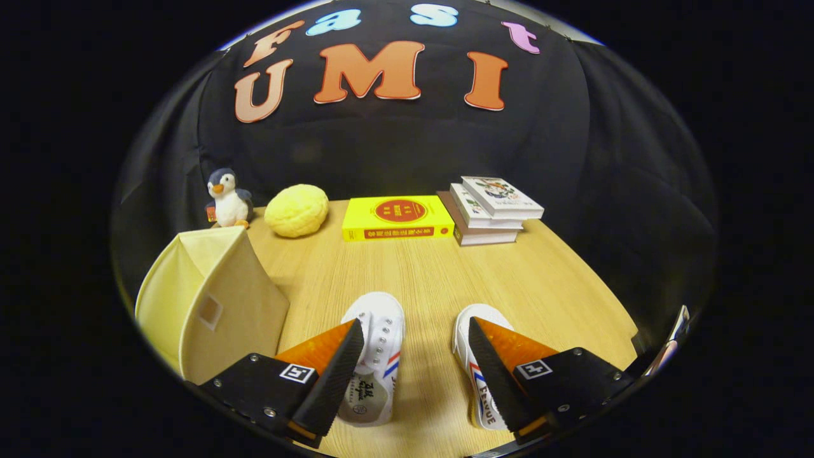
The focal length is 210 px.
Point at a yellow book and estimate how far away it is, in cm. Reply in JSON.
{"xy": [402, 217], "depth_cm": 50.3}
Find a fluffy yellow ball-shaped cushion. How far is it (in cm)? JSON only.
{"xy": [295, 215], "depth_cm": 42.5}
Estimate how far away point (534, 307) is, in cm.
29.9
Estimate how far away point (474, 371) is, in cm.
17.9
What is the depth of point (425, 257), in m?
0.432
